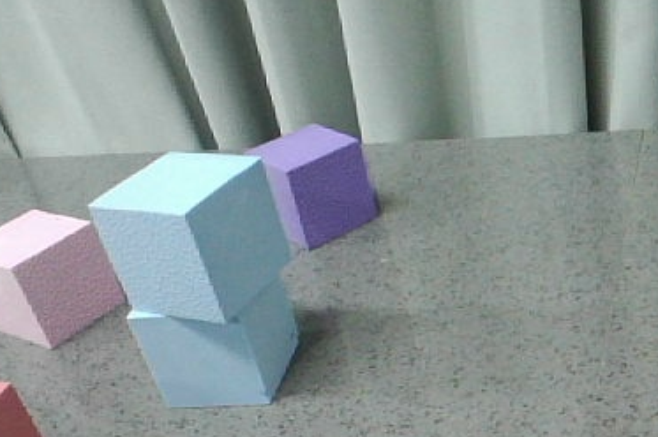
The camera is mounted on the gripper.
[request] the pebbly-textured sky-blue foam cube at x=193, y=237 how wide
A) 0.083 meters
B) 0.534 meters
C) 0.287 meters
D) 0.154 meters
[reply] A
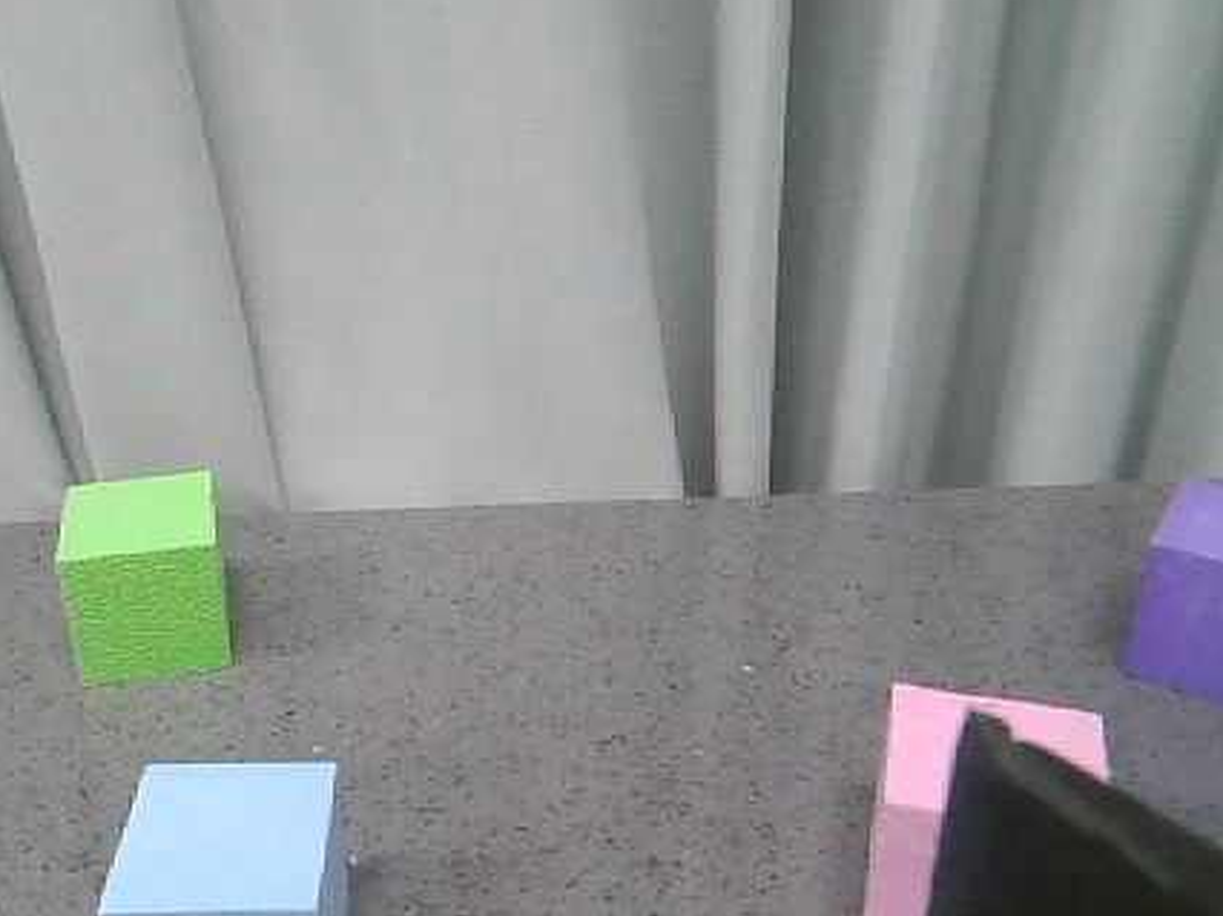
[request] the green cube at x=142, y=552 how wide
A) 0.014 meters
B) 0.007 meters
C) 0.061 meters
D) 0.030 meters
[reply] C
